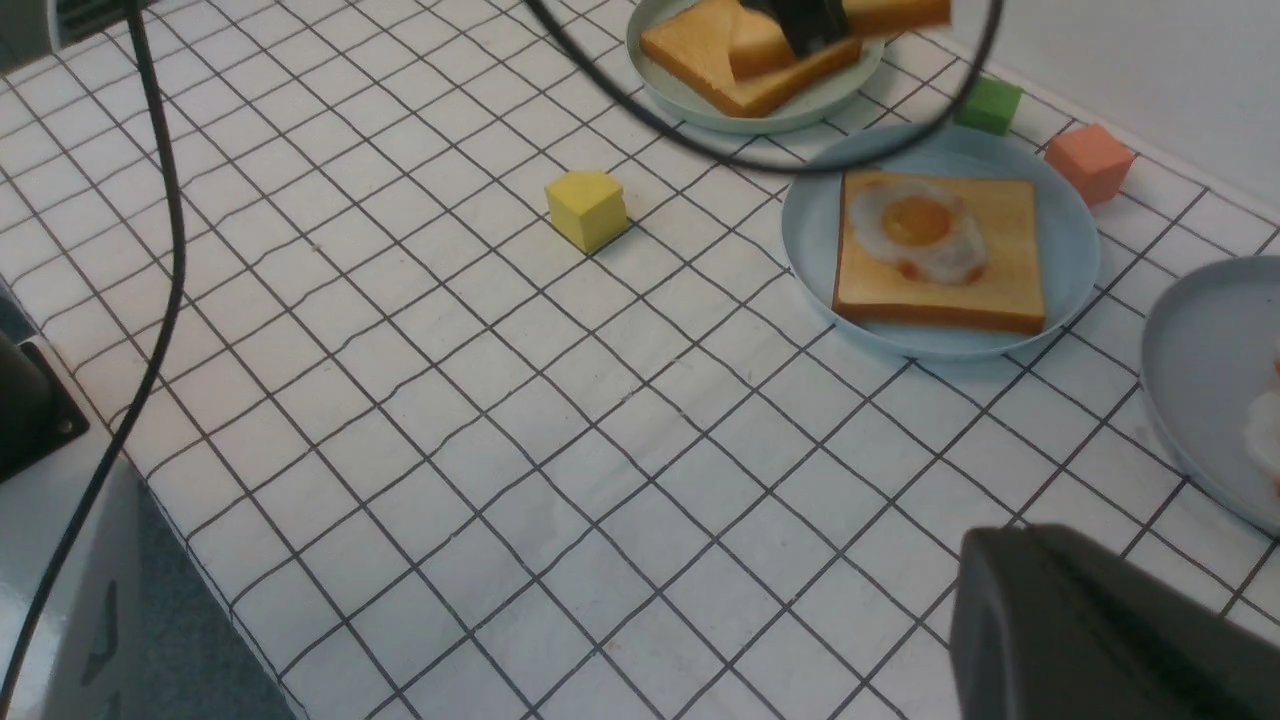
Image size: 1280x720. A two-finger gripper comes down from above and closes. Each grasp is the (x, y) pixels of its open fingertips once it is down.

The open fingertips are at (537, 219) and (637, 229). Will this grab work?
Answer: Yes

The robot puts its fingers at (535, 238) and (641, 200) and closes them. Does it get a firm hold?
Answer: Yes

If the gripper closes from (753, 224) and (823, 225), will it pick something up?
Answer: Yes

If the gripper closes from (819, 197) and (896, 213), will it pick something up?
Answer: No

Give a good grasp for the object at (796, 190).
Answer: [[764, 217], [815, 221]]

